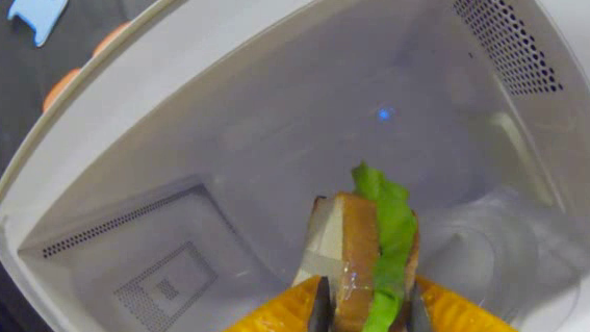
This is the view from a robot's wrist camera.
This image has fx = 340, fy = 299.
Which sits closer to the camera, the spot at pixel column 395, row 238 or the spot at pixel column 95, row 234, in this frame? the spot at pixel column 395, row 238
Estimate the distance from the camera to the spot at pixel column 183, row 84. Give it in m. Roughly is fine. 0.10 meters
What's the z-distance of the spot at pixel column 540, row 147 from the camera in m? Roughly is fine. 0.14 meters
Need depth of the spot at pixel column 172, row 331 from the camera. Give it in m. Roughly is fine. 0.21 meters
Give me the range from the camera to the spot at pixel column 446, row 117. Give it in m. Roughly is fine. 0.28 meters
